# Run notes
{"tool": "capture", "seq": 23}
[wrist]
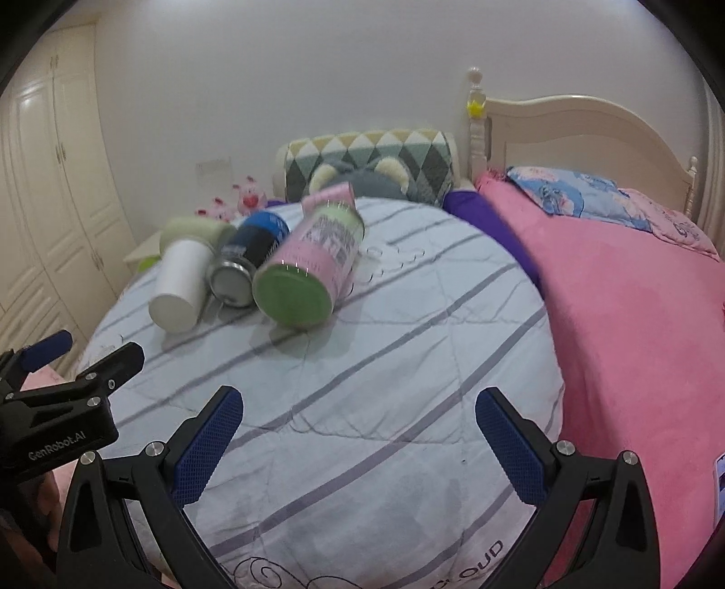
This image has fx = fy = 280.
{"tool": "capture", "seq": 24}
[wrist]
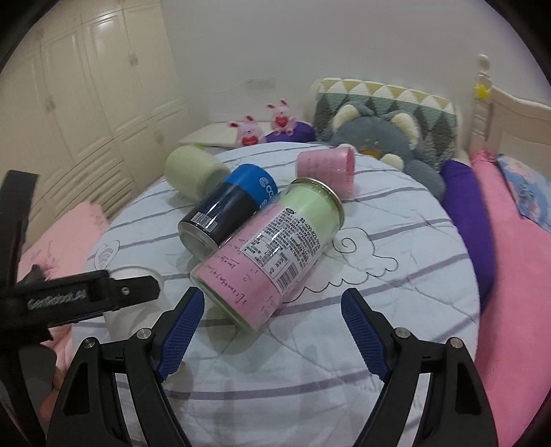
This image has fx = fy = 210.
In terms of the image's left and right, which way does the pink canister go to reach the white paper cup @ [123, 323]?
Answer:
left
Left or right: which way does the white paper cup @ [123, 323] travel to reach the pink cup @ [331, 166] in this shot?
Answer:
right
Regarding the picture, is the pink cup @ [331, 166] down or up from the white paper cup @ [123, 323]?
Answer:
up
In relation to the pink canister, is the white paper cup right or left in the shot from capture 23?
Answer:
left
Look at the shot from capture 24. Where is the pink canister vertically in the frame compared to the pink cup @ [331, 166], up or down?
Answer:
down
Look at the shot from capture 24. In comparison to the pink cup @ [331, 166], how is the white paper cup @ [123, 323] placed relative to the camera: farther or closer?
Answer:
closer
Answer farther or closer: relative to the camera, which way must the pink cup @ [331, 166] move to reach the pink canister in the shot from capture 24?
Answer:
closer
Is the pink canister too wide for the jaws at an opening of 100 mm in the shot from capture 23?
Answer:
No
